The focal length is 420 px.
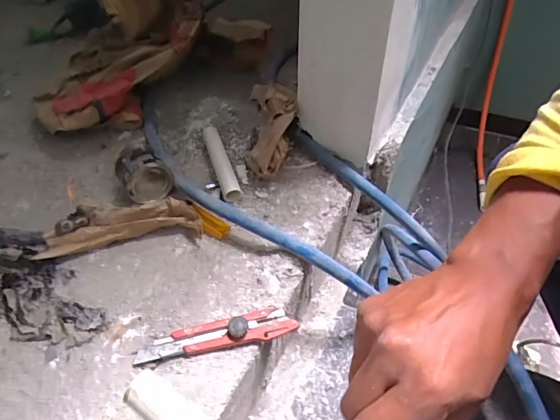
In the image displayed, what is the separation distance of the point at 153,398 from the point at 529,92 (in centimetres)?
183.4

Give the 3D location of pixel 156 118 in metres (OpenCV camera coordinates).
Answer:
(-0.214, -0.158, 0.724)

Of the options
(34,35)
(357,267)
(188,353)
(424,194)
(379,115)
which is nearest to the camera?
(188,353)

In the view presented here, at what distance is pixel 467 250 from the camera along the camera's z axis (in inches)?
11.80

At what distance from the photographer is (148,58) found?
686 mm

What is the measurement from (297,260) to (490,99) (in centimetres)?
140.9

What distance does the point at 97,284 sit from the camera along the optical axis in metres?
0.493

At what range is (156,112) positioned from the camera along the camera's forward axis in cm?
73.2

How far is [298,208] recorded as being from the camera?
0.594 metres

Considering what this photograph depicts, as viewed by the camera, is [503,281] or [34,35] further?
[34,35]

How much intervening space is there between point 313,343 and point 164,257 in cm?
24.7

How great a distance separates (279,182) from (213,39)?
12.98 inches

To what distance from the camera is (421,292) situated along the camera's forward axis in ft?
0.927

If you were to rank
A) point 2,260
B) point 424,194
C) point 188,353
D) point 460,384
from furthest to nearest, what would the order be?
point 424,194, point 2,260, point 188,353, point 460,384

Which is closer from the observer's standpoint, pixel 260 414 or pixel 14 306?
pixel 14 306

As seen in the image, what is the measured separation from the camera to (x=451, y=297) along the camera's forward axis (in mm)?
273

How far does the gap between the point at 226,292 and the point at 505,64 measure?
59.59 inches

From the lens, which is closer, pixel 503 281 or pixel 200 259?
pixel 503 281

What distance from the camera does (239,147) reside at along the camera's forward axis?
0.675 m

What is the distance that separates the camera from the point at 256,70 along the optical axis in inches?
32.63

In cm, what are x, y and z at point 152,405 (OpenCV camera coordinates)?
(-7.3, 11.2, 24.5)

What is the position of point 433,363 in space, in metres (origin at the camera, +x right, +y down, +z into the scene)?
(0.084, 0.084, 0.237)

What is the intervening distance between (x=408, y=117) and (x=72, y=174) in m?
0.560
